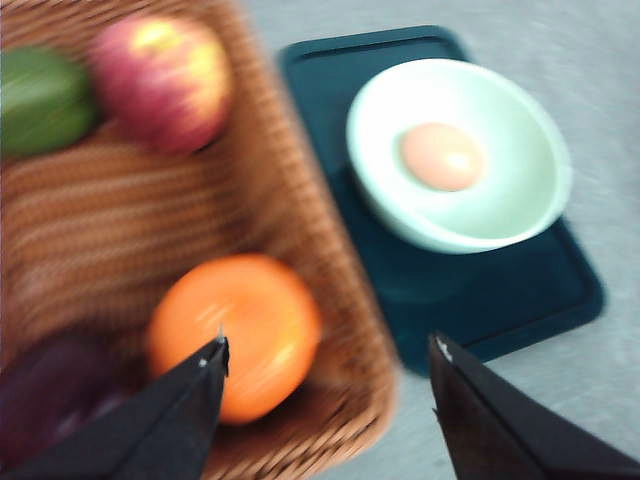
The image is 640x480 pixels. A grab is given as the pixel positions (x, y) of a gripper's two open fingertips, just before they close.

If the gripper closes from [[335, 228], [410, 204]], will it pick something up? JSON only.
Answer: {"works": true}

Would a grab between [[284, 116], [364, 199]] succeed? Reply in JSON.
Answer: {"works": false, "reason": "finger_hits_object"}

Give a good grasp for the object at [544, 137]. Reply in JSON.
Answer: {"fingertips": [[337, 85], [411, 164]]}

